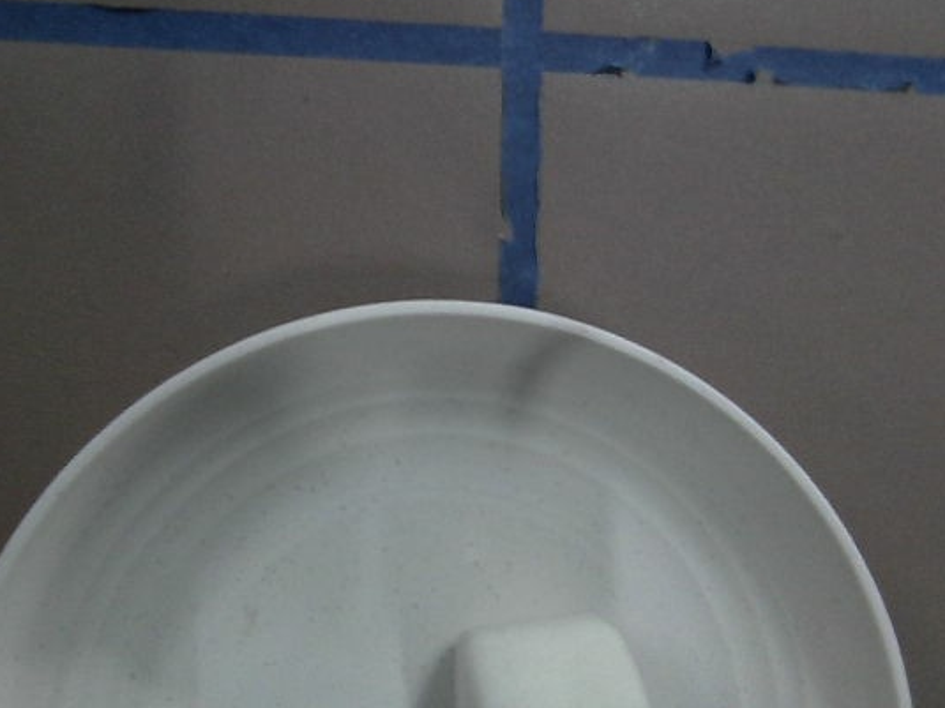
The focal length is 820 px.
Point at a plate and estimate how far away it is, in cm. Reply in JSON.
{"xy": [235, 597], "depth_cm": 18.1}
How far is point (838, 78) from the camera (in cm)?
20.4
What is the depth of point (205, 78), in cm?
19.2
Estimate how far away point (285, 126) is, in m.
0.193
